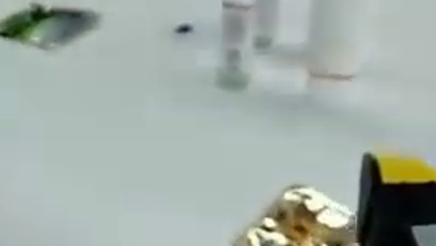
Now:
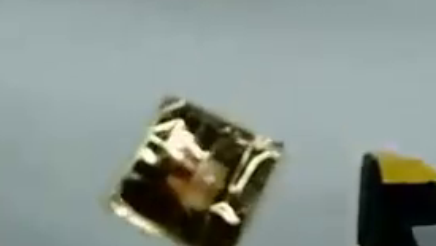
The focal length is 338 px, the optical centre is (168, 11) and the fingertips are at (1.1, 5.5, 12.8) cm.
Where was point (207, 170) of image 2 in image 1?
[315, 232]
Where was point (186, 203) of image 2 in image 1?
out of view
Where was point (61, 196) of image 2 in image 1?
[192, 236]
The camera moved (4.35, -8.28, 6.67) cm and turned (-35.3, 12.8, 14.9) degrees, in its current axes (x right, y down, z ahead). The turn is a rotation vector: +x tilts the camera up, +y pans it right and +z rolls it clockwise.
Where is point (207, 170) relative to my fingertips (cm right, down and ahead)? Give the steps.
Match in image 1: (315, 232)
Lens distortion: too large to triangulate
Depth by eye ≈ 14.6 cm
Right of the camera ≈ 1.8 cm
Down from the camera ≈ 7.5 cm
Offset = (right, down, depth) − fingertips = (1.8, 7.5, 14.6) − (1.1, 5.5, 12.8) = (0.7, 2.0, 1.8) cm
If I closed now, would that point be between the fingertips? no
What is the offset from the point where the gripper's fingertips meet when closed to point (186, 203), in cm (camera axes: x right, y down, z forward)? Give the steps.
Match in image 1: out of view, so can't triangulate
Depth by eye ≈ 13.9 cm
Right of the camera ≈ 0.8 cm
Down from the camera ≈ 8.9 cm
Offset = (right, down, depth) − fingertips = (0.8, 8.9, 13.9) − (1.1, 5.5, 12.8) = (-0.3, 3.4, 1.1) cm
If I closed now, would that point be between the fingertips? no
